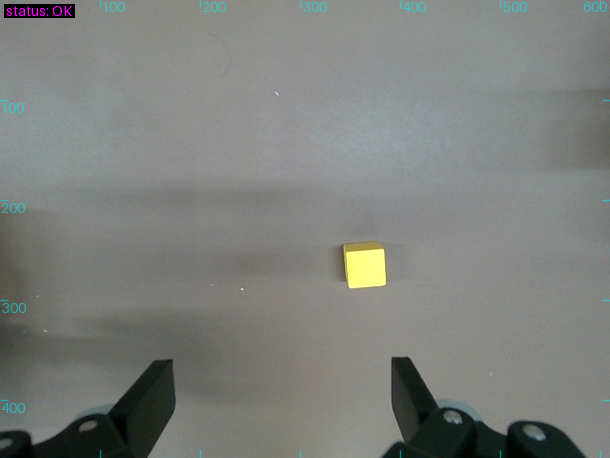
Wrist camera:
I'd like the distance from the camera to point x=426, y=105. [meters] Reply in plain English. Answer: 0.482 m from the camera.
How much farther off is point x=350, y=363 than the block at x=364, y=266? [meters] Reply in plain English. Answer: 0.076 m, approximately.
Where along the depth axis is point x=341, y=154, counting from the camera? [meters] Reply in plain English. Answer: 0.497 m.
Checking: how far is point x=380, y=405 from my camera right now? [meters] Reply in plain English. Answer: It's 0.562 m away.
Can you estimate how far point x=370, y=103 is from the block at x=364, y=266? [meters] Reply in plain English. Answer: Roughly 0.214 m.
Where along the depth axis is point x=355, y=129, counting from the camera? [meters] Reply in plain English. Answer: Looks like 0.491 m.
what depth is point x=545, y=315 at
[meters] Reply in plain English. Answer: Approximately 0.527 m.
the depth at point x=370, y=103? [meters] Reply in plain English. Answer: Looks like 0.484 m.
